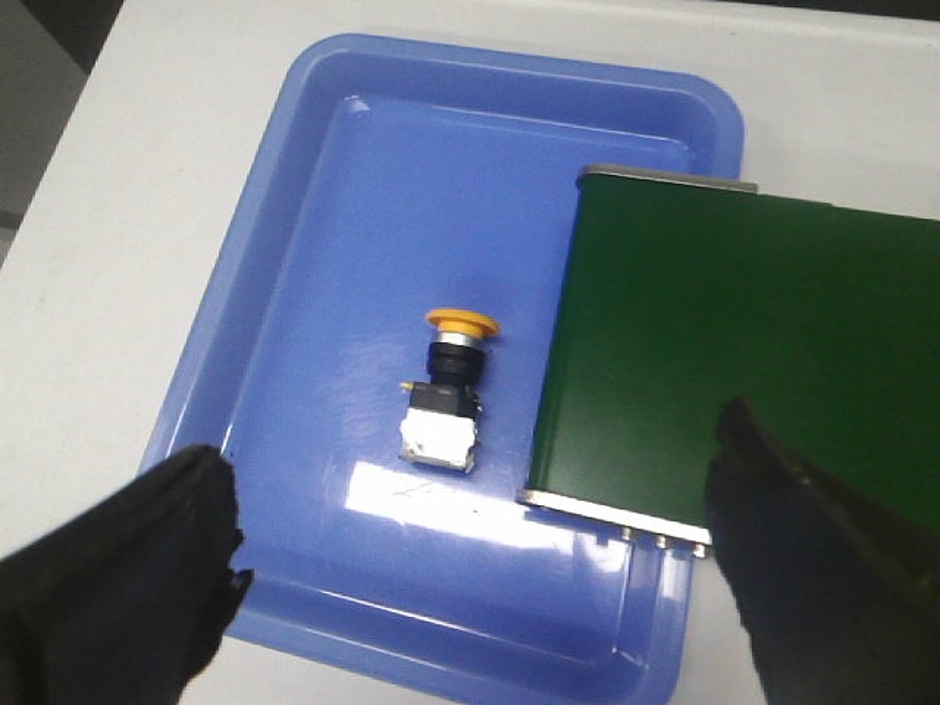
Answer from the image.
The sideways correction needed to align the end effector with the shallow blue plastic tray at (310, 221) is nine centimetres left.
In the gripper's forward direction, the gap from the tips to the shallow blue plastic tray at (310, 221) measures thirty-two centimetres.
